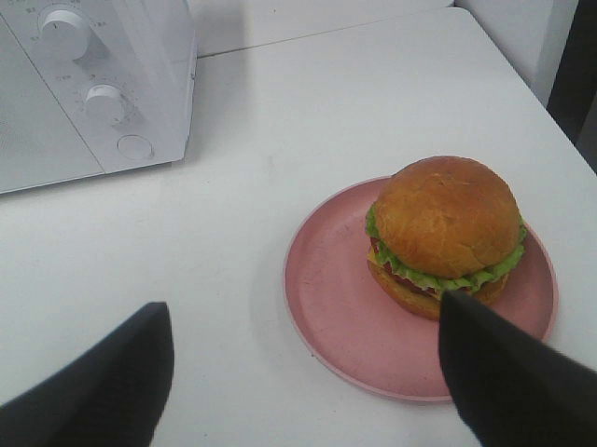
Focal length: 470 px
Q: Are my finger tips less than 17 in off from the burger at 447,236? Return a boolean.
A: True
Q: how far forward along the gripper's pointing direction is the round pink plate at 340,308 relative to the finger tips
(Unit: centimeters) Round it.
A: 23 cm.
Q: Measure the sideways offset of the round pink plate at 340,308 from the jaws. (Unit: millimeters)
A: It's 39 mm right.
